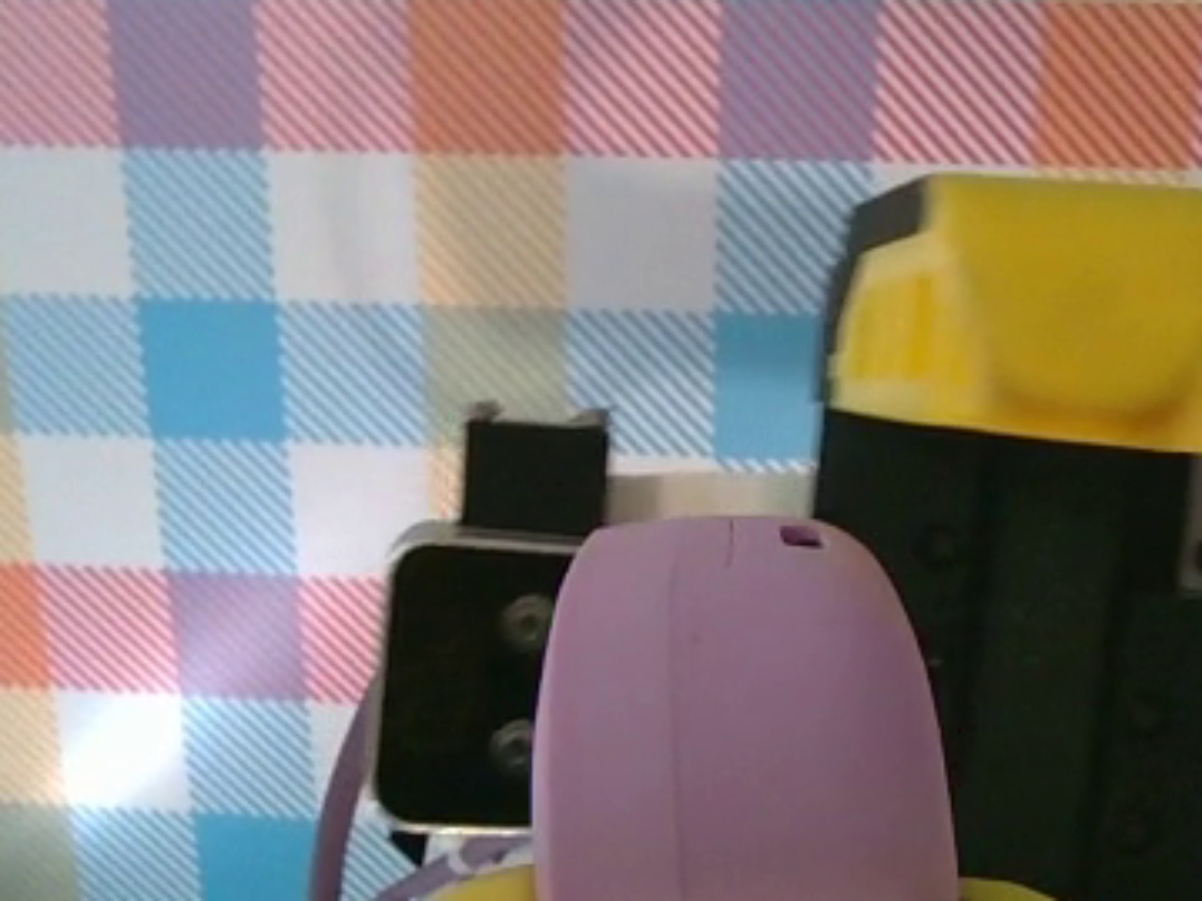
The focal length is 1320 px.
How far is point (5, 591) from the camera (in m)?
0.851
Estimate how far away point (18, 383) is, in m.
0.810
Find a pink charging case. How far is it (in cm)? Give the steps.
Pixel: (748, 869)
Endpoints: (537, 851), (950, 810)
Span in the image = √((950 − 537)² + (851 − 810)²) = 415 px
Actual span ≈ 2.6 cm
Distance = focal length × actual span / span in the image = 1320 × 2.6 / 415 = 8.3 cm
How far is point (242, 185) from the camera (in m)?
0.766
